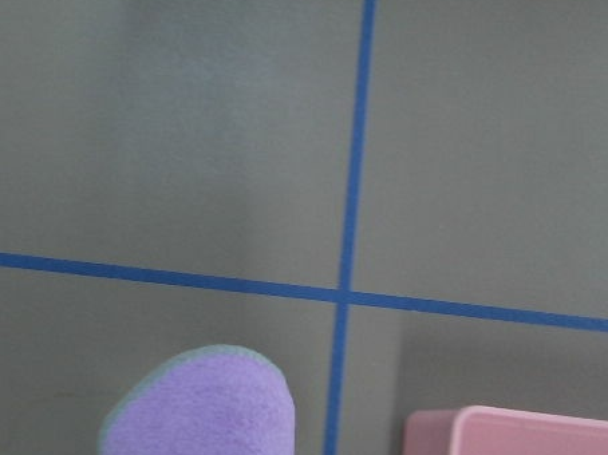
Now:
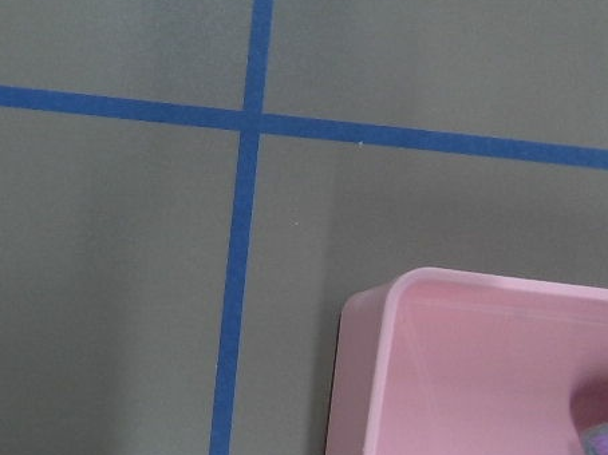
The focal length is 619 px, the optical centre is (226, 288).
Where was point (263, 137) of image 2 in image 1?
[351, 306]
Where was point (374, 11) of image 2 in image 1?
[422, 225]
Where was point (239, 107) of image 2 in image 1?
[335, 287]
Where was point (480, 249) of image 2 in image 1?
[497, 383]
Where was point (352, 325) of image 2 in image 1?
[421, 438]
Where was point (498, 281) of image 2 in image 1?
[521, 415]
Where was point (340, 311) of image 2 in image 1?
[405, 425]
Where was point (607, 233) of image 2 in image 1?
[581, 372]
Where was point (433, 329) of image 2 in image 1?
[468, 439]
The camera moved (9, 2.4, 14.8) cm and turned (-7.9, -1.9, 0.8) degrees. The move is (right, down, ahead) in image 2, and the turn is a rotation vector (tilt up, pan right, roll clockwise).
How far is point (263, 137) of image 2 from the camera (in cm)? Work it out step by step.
Match in image 1: (351, 306)
Lens distortion: small
Without the rotation = (351, 306) rotated by (7.9, 1.9, -0.8) degrees = (373, 218)
Parallax in x = 373 - 263 = 110 px
Pixels from centre = 373 - 226 = 147 px
Depth = (focal length * move right - pixels from centre * move ahead) / parallax = (619 * 9 - 147 * 14.8) / 110 = (5571 - 2175.6) / 110 = 3395.4 / 110 = 30.9 cm
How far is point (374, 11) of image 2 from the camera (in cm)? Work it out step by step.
Match in image 1: (422, 225)
Lens distortion: small
Without the rotation = (422, 225) rotated by (7.9, 1.9, -0.8) degrees = (448, 133)
Parallax in y = 133 - 11 = 122 px
Pixels from centre = 133 - 288 = -155 px
Depth = (focal length * move down - pixels from centre * move ahead) / parallax = (619 * 2.4 - (-155) * 14.8) / 122 = (1485.6 - (-2294)) / 122 = 3779.6 / 122 = 31.0 cm
